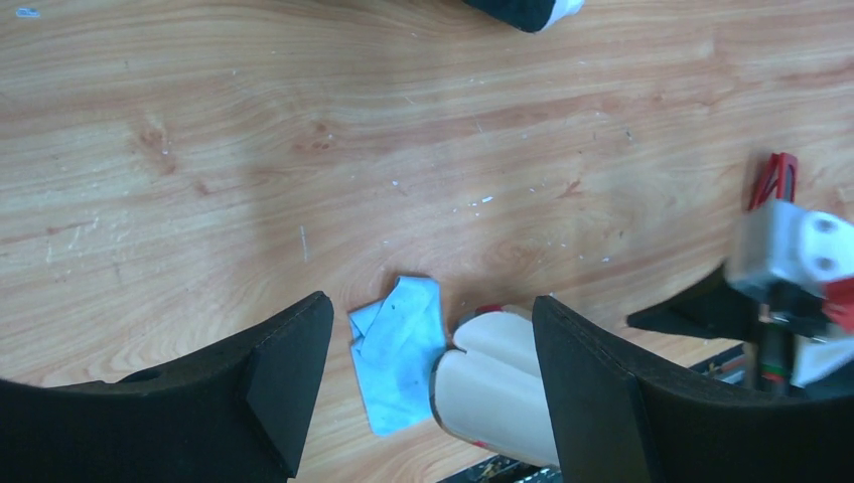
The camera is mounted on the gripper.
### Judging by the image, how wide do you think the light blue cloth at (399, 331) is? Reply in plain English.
Width-wise, the light blue cloth at (399, 331) comes in at 6.7cm.

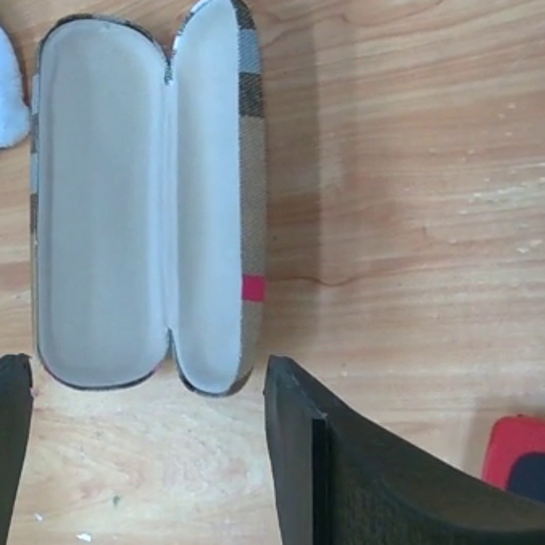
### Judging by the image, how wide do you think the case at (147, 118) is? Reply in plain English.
Width-wise, the case at (147, 118) comes in at 9.6cm.

